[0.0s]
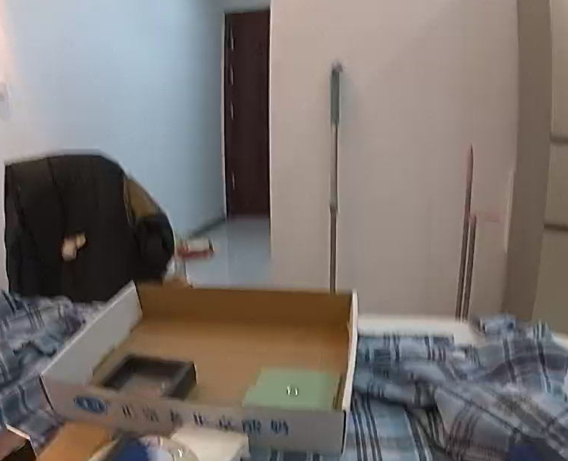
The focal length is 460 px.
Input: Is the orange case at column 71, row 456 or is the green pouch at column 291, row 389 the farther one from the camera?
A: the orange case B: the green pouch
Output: B
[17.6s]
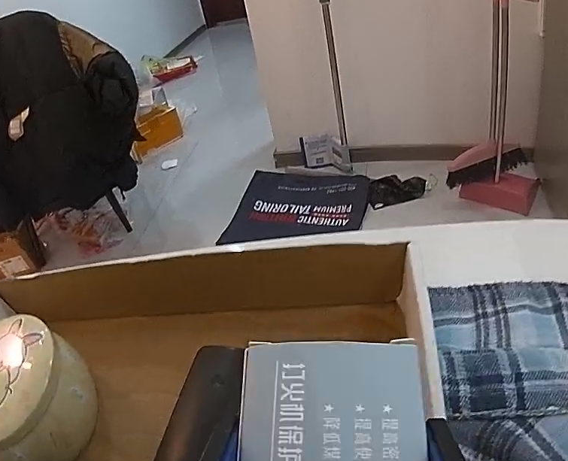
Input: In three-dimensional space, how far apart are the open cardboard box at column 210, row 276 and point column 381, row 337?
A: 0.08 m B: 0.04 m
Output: A
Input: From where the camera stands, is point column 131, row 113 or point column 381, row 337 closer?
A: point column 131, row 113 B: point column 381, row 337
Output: B
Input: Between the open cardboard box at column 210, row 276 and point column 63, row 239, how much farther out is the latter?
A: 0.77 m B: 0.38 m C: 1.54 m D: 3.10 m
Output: C
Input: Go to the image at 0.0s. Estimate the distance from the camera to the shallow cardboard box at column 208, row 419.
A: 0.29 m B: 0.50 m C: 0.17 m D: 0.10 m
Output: A
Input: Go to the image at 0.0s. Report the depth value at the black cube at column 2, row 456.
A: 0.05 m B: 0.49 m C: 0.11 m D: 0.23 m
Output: D
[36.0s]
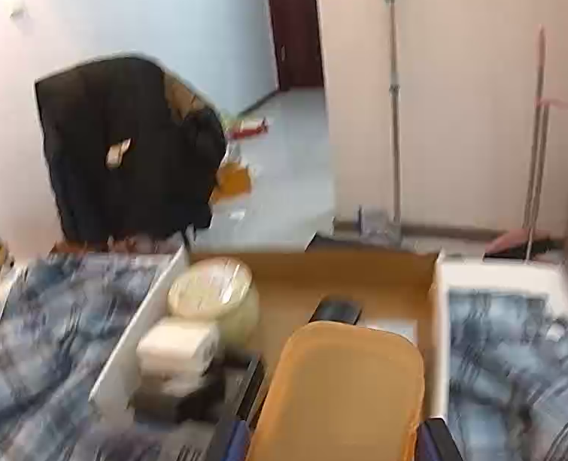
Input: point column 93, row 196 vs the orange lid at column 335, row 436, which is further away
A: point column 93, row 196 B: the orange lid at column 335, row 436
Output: A
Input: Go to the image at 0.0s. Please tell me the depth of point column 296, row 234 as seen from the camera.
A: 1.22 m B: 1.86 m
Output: B
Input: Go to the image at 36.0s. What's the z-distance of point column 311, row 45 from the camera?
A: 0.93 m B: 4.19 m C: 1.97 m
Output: B
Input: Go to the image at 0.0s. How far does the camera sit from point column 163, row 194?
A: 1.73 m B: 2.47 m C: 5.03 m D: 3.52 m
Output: D
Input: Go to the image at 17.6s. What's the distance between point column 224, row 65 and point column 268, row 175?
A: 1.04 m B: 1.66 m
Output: B
